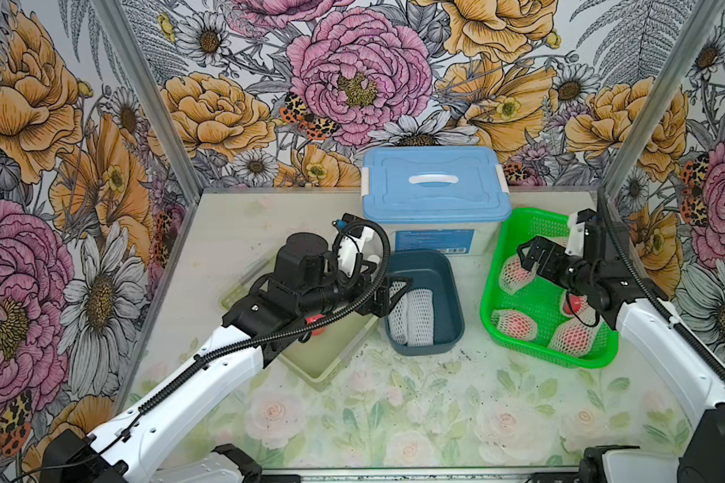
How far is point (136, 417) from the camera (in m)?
0.44
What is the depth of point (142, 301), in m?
1.02
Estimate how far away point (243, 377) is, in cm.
52.1
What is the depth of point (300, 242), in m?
0.59
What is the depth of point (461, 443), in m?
0.82
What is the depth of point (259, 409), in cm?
85.6
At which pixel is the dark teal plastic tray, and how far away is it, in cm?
(432, 271), 104.6 cm
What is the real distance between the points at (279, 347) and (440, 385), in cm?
44.8
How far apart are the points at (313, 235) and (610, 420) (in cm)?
68.8
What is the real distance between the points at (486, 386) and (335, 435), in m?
0.31
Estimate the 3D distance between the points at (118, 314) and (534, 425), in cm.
87.7
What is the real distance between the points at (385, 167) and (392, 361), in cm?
44.5
